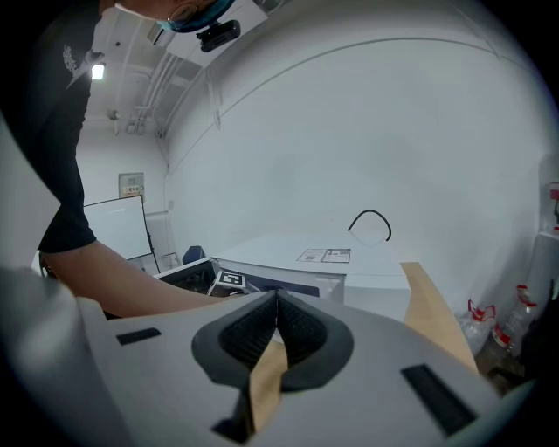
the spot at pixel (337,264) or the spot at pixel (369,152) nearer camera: the spot at pixel (337,264)
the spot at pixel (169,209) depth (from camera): 75.9in
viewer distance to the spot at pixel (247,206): 38.7in
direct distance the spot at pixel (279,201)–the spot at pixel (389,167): 25.0in
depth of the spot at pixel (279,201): 32.8in
